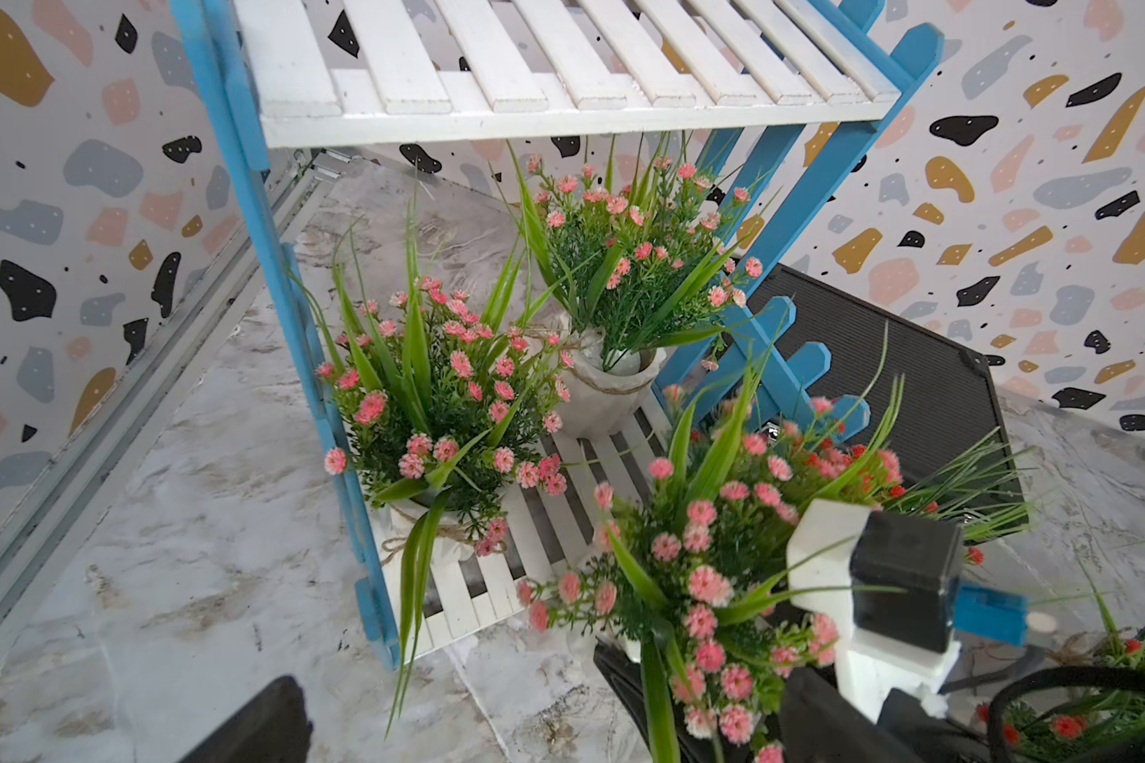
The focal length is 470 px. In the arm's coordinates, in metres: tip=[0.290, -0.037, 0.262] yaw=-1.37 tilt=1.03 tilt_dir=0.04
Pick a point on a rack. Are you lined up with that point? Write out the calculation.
Rack: pixel (815, 75)
Spot straight below the gripper: (446, 716)
Gap right in the picture ≈ 0.111 m
Gap up in the picture ≈ 0.217 m
Picture right, in the arm's axes = (cos(yaw), sin(yaw)) = (cos(-1.37), sin(-1.37)) = (0.199, -0.980)
Picture up, in the arm's axes = (-sin(yaw), cos(yaw)) = (0.980, 0.199)
Move = gap right × picture right + gap up × picture up = 0.111 × (0.199, -0.980) + 0.217 × (0.980, 0.199) = (0.235, -0.066) m
Goal = tip + move = (0.290, -0.037) + (0.235, -0.066) = (0.525, -0.103) m
Distance to move = √(0.235² + (-0.066)²) = 0.244 m
Lined up (within 0.02 m)? 0.244 ≥ 0.02, so no
